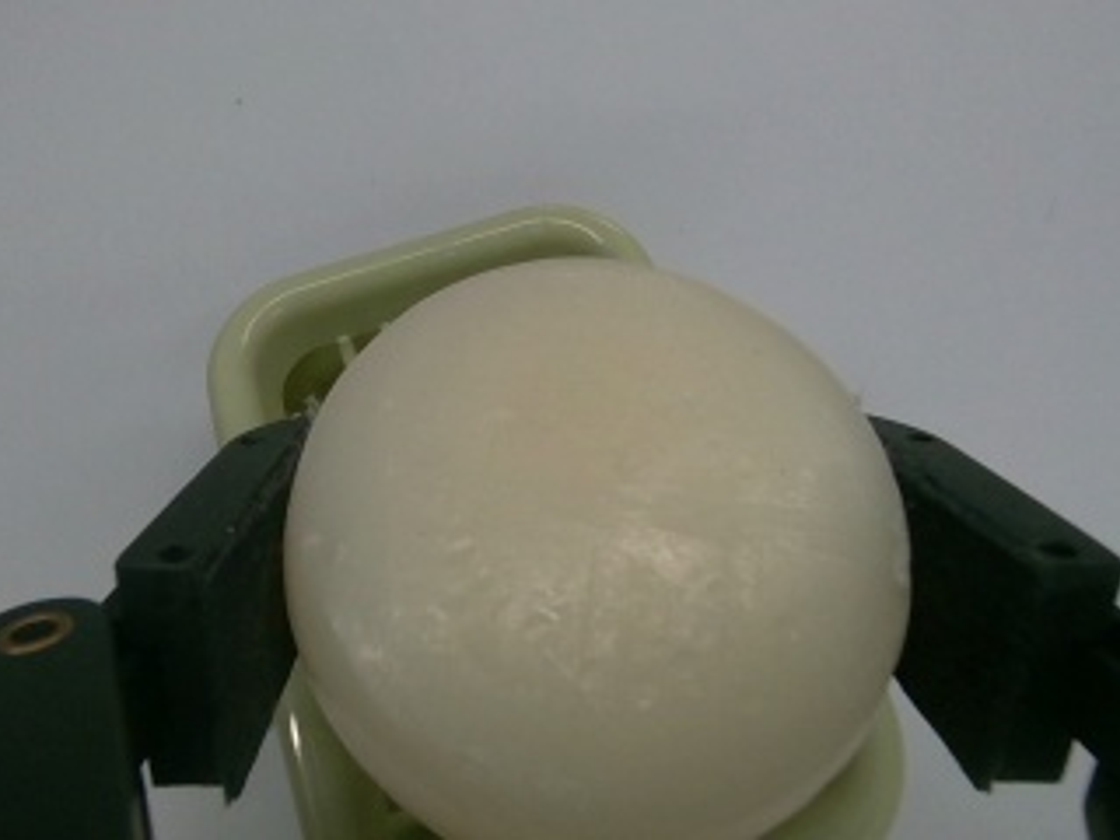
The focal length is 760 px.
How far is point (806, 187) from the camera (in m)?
0.192
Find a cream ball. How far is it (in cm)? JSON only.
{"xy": [596, 544], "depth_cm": 6.7}
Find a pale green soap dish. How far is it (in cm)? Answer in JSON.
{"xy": [302, 323], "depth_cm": 14.4}
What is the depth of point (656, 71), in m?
0.211
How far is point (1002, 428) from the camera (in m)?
0.162
